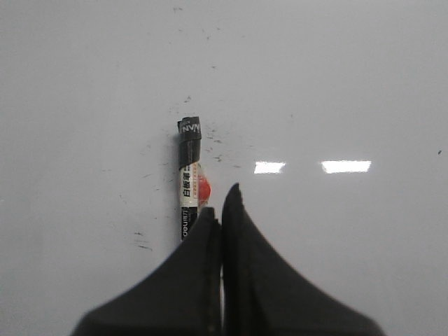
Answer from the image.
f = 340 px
- the whiteboard marker at 189,182 depth value: 296 millimetres
- the spot at 0,31 distance from viewpoint: 328 millimetres
- estimated 3D distance, the whiteboard marker at 189,182 to the board at 350,84: 183 millimetres
- the board at 350,84 camera range: 337 millimetres
- lens-to-spot at 216,154 distance: 326 millimetres
- the spot at 10,31 vs the spot at 141,303 nearer: The spot at 141,303
